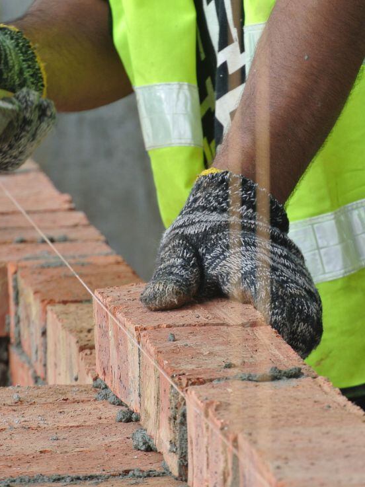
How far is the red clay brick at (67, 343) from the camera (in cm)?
465.6
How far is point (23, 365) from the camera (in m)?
5.492
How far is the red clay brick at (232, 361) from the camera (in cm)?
298.4
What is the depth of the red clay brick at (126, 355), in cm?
335.4
